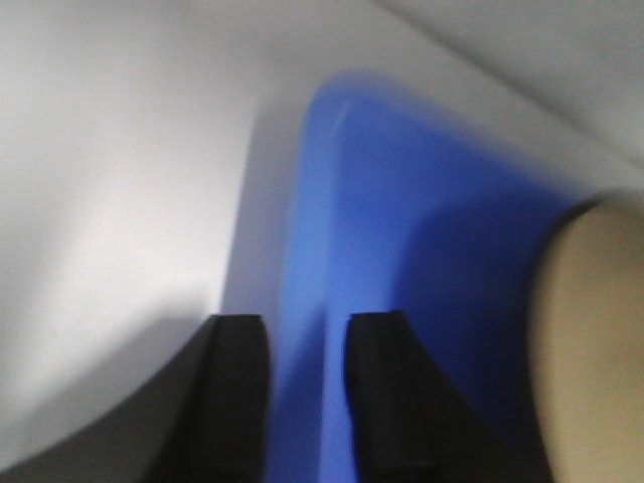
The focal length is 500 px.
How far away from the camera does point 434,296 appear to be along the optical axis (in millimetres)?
228

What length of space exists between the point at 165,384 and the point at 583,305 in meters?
0.206

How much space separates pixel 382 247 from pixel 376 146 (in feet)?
0.155

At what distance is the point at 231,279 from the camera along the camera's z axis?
18.7cm

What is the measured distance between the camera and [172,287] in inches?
6.97

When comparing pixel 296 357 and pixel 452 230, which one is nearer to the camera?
pixel 296 357

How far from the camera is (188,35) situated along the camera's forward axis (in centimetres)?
24.5

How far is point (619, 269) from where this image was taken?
0.234 metres

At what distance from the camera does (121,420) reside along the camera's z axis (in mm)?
70

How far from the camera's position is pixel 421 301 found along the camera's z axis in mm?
223

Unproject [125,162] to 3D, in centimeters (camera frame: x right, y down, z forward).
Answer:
(-7.3, -2.3, 19.7)

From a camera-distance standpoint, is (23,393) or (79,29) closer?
(23,393)

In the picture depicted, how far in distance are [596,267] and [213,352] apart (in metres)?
0.202

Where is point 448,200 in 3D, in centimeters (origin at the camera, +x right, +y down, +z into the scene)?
(7.0, -1.0, 25.3)

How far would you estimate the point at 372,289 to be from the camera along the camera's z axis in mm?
209

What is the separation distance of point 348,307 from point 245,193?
6.4 cm

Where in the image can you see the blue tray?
(403, 202)

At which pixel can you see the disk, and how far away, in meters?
(594, 332), 0.225 meters

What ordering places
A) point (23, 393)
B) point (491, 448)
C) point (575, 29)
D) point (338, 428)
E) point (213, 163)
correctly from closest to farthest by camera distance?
point (491, 448) → point (23, 393) → point (338, 428) → point (213, 163) → point (575, 29)
